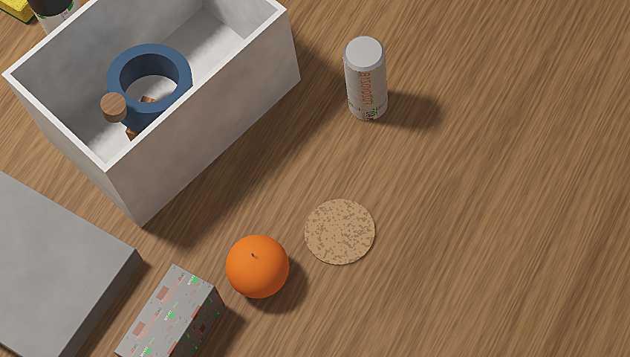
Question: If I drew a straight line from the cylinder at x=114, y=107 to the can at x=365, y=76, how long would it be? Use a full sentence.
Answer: The cylinder at x=114, y=107 and the can at x=365, y=76 sit about 31 cm from each other.

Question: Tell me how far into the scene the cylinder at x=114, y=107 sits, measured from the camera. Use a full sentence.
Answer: The z-distance from the camera to the cylinder at x=114, y=107 is 127 cm.

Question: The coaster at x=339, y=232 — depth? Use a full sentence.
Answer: The depth at the coaster at x=339, y=232 is 132 cm.

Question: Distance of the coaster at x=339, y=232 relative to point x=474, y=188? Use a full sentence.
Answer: Point x=474, y=188 and the coaster at x=339, y=232 sit about 18 cm from each other.

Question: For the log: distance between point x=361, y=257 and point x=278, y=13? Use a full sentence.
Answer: The distance of point x=361, y=257 from point x=278, y=13 is about 32 cm.

